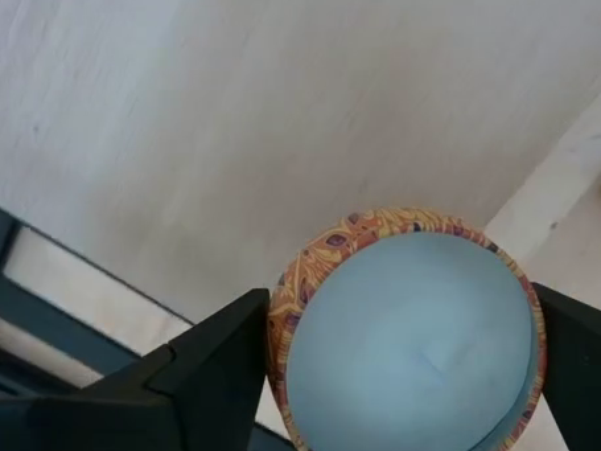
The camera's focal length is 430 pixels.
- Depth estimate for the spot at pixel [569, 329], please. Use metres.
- 0.077 m
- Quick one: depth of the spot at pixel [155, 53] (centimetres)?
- 12.0 cm
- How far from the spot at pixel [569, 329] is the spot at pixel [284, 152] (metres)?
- 0.084 m
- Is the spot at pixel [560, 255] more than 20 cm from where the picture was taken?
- yes
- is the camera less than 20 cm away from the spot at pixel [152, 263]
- yes
